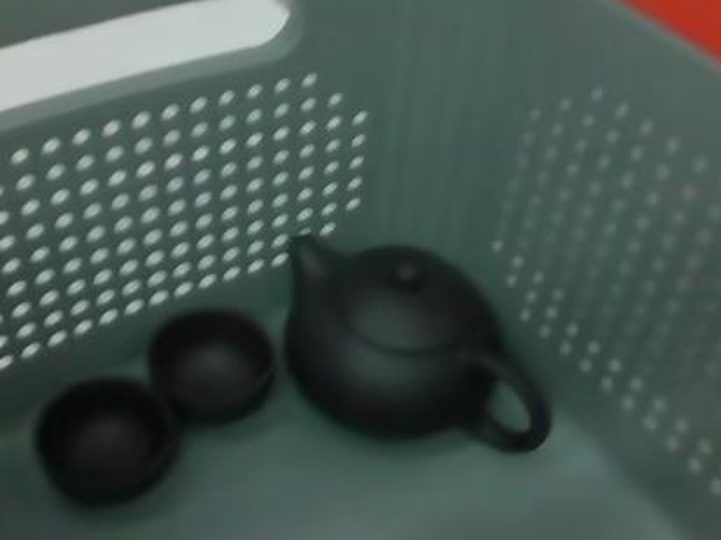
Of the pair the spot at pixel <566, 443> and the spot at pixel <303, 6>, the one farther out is the spot at pixel <566, 443>.
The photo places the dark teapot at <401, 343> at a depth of 0.39 metres.
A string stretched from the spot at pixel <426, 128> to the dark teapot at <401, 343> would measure 0.08 metres.
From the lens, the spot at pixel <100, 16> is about 0.31 metres away.
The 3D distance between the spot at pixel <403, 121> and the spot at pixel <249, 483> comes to 0.15 metres.
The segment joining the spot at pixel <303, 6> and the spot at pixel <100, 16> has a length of 0.07 metres.
